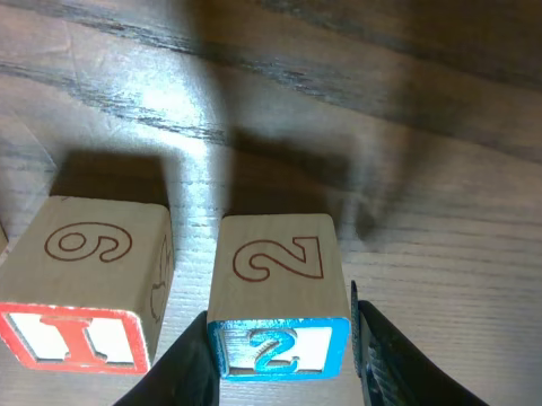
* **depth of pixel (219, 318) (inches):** 3.0
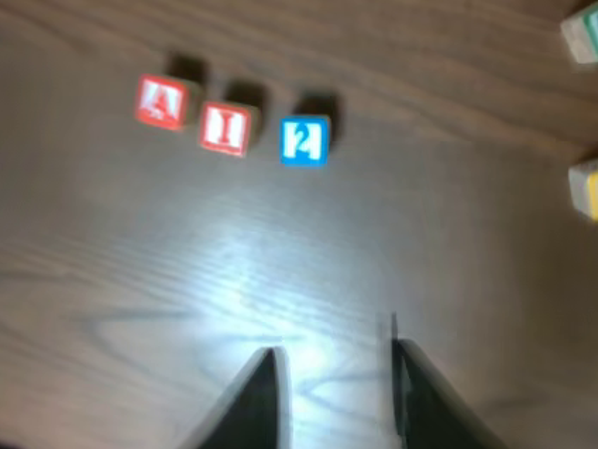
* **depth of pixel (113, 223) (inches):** 14.4
